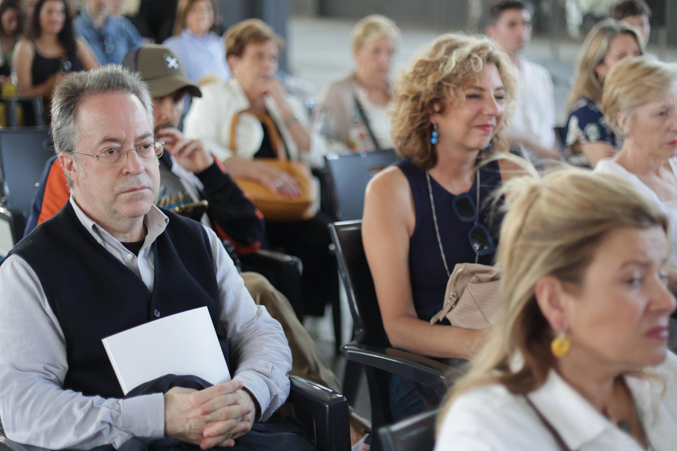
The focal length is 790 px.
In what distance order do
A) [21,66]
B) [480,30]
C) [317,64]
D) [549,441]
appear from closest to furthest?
1. [549,441]
2. [21,66]
3. [480,30]
4. [317,64]

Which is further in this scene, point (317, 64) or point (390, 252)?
point (317, 64)

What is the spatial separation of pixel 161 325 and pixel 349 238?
2.42 ft

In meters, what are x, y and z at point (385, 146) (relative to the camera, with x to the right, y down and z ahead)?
(0.25, -0.42, 4.18)

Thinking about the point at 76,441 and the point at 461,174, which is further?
the point at 461,174

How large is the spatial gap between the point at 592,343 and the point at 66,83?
4.16ft

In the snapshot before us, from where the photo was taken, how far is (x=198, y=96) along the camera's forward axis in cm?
282

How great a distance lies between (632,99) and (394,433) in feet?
5.79

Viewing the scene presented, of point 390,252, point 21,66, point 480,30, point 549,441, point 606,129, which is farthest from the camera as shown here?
point 480,30

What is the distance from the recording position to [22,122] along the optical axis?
16.4ft

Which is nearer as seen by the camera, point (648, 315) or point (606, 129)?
point (648, 315)

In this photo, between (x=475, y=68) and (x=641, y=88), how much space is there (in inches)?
24.2

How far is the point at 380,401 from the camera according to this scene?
7.11 feet

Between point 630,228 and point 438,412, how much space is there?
1.28 ft

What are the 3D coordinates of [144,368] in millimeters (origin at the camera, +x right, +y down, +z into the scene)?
(-401, 296, 1630)

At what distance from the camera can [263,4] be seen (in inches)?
343

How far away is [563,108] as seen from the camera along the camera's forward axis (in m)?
7.06

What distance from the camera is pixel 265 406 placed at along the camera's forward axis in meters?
1.72

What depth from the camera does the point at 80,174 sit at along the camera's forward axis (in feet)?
5.75

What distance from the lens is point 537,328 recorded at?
1.14 meters

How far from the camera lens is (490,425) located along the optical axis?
1026 mm

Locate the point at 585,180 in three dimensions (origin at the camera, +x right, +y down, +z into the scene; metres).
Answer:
(0.35, -0.06, 1.12)

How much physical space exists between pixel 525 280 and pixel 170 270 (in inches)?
36.1
